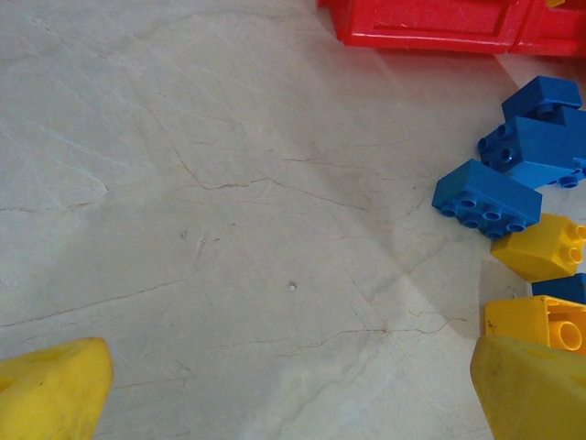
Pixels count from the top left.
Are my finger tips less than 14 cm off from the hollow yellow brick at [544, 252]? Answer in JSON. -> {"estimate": false}
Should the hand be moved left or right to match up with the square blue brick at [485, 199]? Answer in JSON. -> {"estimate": "right"}
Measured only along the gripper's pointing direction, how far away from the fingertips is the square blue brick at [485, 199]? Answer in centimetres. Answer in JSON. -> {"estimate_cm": 11.2}
